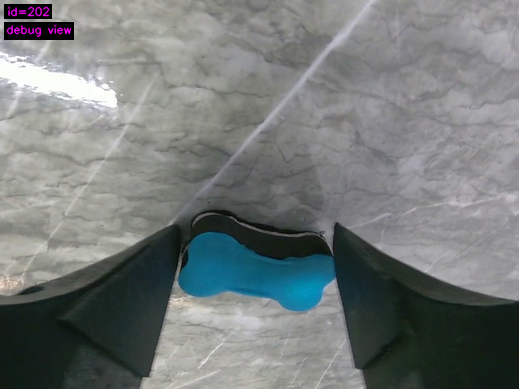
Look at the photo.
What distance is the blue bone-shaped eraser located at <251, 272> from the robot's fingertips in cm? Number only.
1.8
